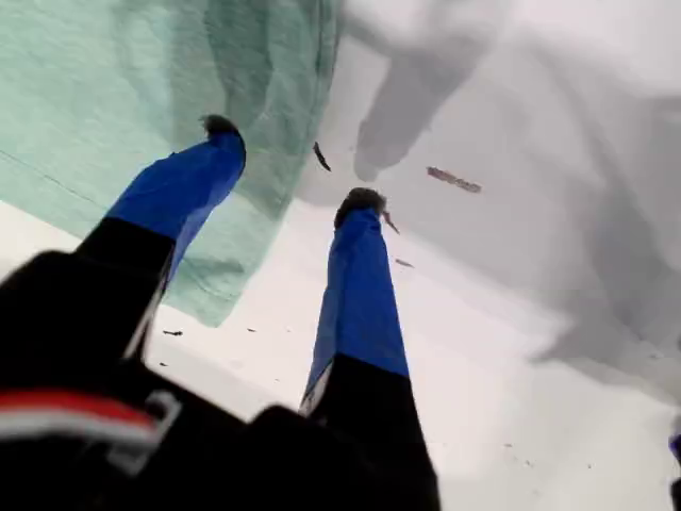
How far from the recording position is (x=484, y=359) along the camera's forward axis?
8.39 inches

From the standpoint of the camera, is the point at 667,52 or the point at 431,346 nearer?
the point at 667,52

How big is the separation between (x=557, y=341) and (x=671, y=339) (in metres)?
0.04

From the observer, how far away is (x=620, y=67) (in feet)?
0.45

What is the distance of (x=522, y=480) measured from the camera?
248mm

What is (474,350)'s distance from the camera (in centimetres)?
21.2

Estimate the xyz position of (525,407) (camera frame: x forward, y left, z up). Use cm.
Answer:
(22.1, -7.9, -6.4)

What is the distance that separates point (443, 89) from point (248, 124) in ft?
0.22

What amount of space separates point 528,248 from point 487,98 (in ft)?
0.18

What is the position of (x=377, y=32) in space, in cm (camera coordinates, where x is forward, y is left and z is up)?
(14.9, -1.1, 6.3)

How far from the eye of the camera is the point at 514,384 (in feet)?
0.71

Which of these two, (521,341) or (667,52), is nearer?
(667,52)

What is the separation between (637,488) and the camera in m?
0.23

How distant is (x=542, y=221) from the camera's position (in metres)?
0.17

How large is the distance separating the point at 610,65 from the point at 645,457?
162 mm

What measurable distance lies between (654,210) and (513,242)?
4.1 centimetres

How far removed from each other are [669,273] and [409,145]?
9.1 centimetres

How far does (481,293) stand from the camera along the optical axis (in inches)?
7.65

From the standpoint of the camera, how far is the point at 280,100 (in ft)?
0.56

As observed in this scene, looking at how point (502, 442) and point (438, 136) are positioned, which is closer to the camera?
point (438, 136)

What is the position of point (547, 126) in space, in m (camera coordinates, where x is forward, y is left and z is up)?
(0.150, -0.060, 0.037)
